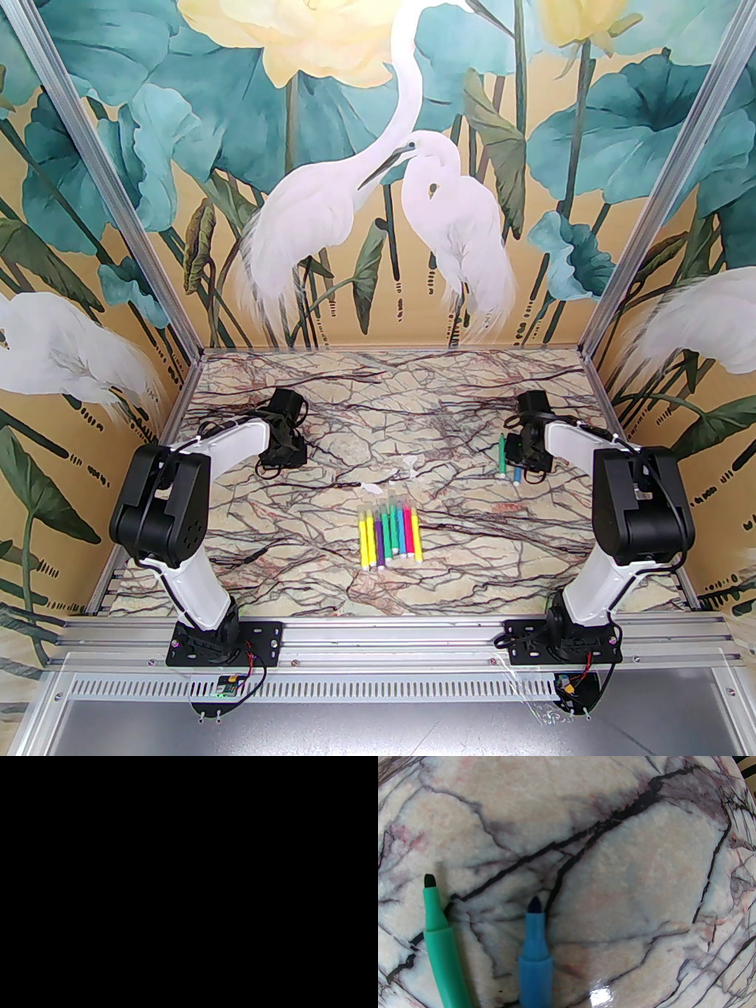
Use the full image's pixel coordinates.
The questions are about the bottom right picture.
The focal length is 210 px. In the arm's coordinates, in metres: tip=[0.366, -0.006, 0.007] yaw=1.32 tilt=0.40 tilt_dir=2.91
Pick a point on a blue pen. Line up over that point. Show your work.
Blue pen: at (534, 968)
Going straight down, the gripper lands at: (541, 1002)
Gap right in the image ~ -0.002 m
Gap up in the image ~ 0.024 m
Image right, in the arm's axes = (cos(yaw), sin(yaw)) = (cos(1.32), sin(1.32)) = (0.248, 0.969)
Image up, in the arm's axes = (-sin(yaw), cos(yaw)) = (-0.969, 0.248)
Move = gap right * image right + gap up * image up = -0.002 * (0.248, 0.969) + 0.024 * (-0.969, 0.248) = (-0.024, 0.004) m
New position = tip + move = (0.366, -0.006) + (-0.024, 0.004) = (0.342, -0.002) m
Distance to move = sqrt((-0.024)**2 + 0.004**2) = 0.024 m
Lined up to begin with (within 0.02 m)? 0.024 >= 0.02, so no
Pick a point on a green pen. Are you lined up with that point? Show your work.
Green pen: at (441, 949)
Going straight down, the gripper lands at: (541, 1002)
Gap right in the image ~ -0.043 m
Gap up in the image ~ 0.028 m
Image right, in the arm's axes = (cos(yaw), sin(yaw)) = (cos(1.32), sin(1.32)) = (0.248, 0.969)
Image up, in the arm's axes = (-sin(yaw), cos(yaw)) = (-0.969, 0.248)
Move = gap right * image right + gap up * image up = -0.043 * (0.248, 0.969) + 0.028 * (-0.969, 0.248) = (-0.038, -0.035) m
New position = tip + move = (0.366, -0.006) + (-0.038, -0.035) = (0.328, -0.041) m
Distance to move = sqrt((-0.038)**2 + (-0.035)**2) = 0.052 m
Lined up (within 0.02 m)? 0.052 >= 0.02, so no
